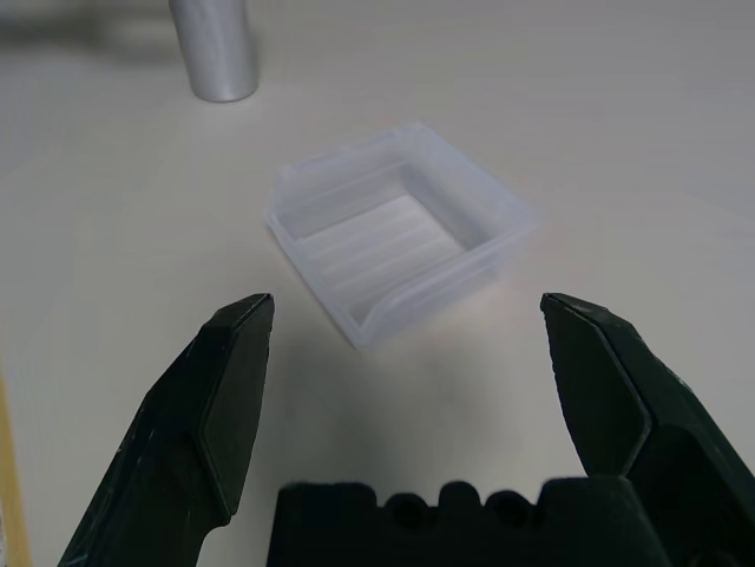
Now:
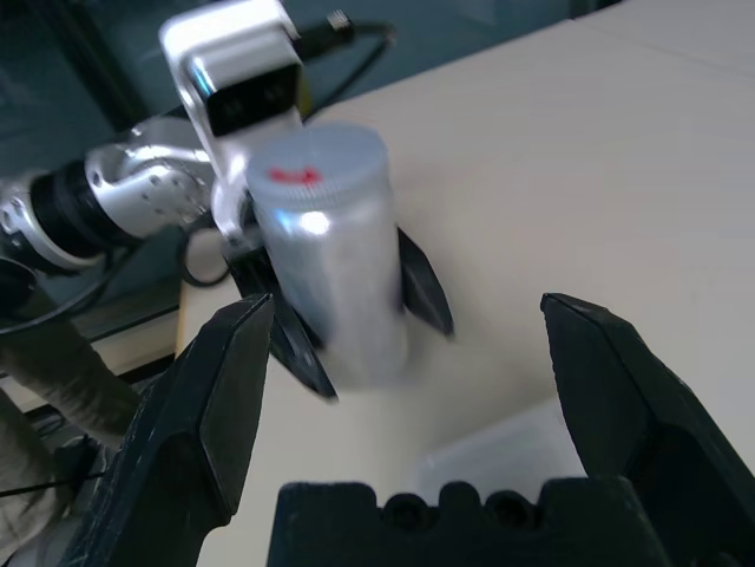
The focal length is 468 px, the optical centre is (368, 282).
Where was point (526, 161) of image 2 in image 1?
[354, 18]
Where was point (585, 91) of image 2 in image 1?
out of view
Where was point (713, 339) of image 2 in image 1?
[504, 148]
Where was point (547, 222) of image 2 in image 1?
[375, 66]
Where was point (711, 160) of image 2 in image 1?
[503, 35]
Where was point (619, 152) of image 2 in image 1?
[434, 22]
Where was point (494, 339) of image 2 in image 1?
[333, 150]
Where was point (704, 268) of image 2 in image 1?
[498, 104]
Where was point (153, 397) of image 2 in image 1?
on the gripper
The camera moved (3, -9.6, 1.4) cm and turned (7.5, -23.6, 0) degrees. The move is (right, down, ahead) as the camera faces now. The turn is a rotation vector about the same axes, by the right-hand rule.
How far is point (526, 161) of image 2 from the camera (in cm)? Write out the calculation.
Same point in image 1: (354, 18)
Lens distortion: small
Corrected for the turn = (354, 18) rotated by (-7.5, 23.6, 0) degrees = (551, 78)
Disparity in y = 78 - 161 = -83 px
Pixels from centre = 78 - 282 = -204 px
Depth = (focal length × move down - pixels from centre × move ahead) / disparity = (468 × (-9.6) - (-204) × 1.4) / (-83) = (-4492.8 - (-285.6)) / (-83) = -4207.2 / (-83) = 50.7 cm
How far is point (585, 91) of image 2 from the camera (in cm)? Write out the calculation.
Same point in image 1: out of view, so can't triangulate
Depth ≈ 59.2 cm
